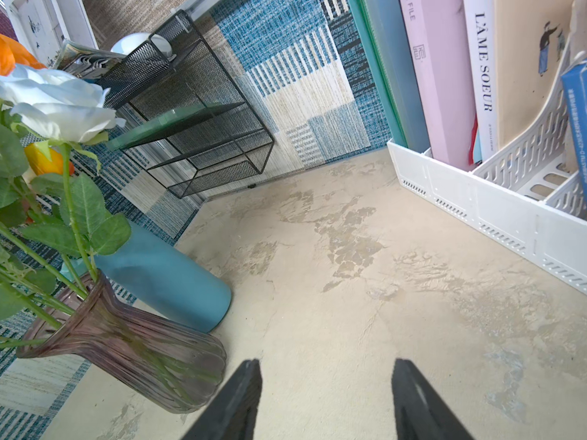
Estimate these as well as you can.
Measured against the claw, the blue vase @ (x=174, y=285) lies left.
Along the tool axis, the blue vase @ (x=174, y=285) sits beyond the tool tip by 0.27 meters.
The sideways correction needed to align the end effector with the orange tulip @ (x=41, y=165) is 0.33 meters to the left.
For the fingertips to be even with the orange tulip @ (x=41, y=165), the arm must advance 0.23 meters.
